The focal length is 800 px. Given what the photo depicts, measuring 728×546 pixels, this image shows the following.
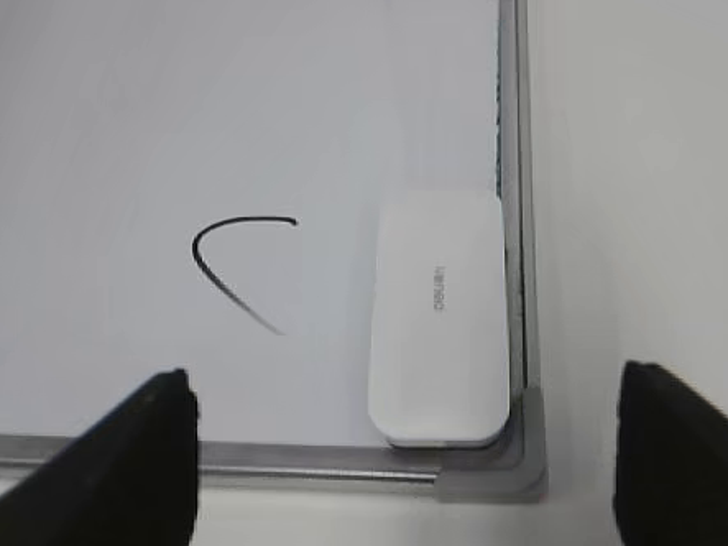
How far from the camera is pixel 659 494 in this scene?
101mm

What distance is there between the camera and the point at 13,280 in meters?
0.442

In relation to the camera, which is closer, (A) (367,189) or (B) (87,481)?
(B) (87,481)

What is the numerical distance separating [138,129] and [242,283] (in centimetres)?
13.6

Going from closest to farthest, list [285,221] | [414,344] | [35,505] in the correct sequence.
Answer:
[35,505] < [414,344] < [285,221]

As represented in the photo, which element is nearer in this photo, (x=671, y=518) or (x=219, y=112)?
(x=671, y=518)

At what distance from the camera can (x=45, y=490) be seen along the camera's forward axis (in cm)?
8.8

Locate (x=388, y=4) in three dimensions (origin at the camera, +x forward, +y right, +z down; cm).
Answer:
(52.8, 1.6, -17.7)

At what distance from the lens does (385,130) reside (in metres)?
0.467

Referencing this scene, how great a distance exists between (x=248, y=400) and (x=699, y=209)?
9.89 inches

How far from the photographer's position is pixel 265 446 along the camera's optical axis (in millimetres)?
372

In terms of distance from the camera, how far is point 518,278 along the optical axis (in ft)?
1.321

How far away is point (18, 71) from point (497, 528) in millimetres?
412

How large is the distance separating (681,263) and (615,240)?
0.034 meters

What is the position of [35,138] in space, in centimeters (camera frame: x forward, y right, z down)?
(49.8, -19.7, -8.1)

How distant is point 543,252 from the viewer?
16.38 inches

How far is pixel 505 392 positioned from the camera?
1.133ft

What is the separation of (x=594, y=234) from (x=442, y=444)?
14.7 cm

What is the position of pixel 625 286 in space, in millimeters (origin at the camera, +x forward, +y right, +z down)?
(399, 131, 7)

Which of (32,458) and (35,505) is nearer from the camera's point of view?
(35,505)

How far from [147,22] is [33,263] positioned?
19.2 cm

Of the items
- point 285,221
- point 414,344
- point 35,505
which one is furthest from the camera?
point 285,221

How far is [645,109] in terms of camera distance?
45.9cm
